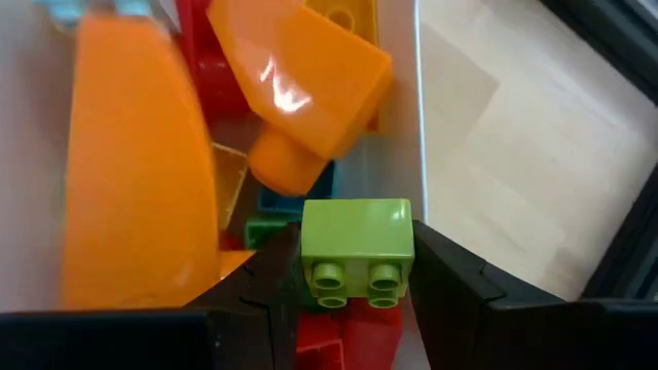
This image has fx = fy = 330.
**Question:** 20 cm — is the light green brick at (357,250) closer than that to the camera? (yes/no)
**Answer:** yes

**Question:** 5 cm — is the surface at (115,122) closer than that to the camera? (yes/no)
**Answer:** no

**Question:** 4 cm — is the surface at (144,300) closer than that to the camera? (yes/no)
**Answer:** no

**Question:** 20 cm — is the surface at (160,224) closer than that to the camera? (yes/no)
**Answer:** yes

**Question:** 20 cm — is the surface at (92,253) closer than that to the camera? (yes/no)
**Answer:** yes

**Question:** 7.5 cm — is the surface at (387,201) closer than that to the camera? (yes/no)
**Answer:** no

